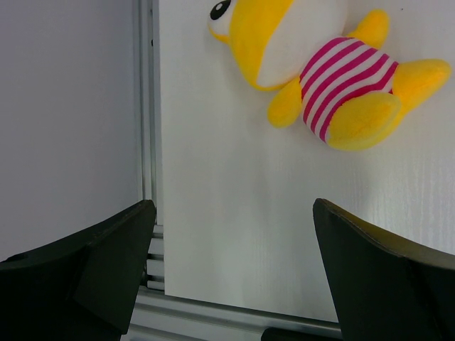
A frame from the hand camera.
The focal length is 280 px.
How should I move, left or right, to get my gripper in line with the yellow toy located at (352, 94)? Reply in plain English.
Right, no doubt.
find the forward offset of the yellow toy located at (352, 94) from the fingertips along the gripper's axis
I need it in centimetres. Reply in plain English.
Estimated 9.6 centimetres.
